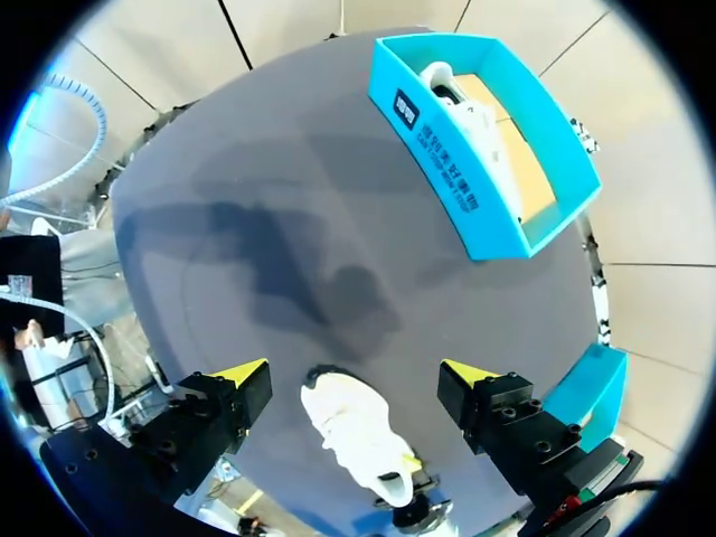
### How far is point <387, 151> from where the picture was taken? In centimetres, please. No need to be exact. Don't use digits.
Thirty-six centimetres.

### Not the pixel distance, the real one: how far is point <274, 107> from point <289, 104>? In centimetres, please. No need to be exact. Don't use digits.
Three centimetres.

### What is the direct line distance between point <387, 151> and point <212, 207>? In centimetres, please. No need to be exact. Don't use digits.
Thirty-two centimetres.

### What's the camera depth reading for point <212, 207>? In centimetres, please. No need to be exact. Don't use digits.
Thirty-five centimetres.

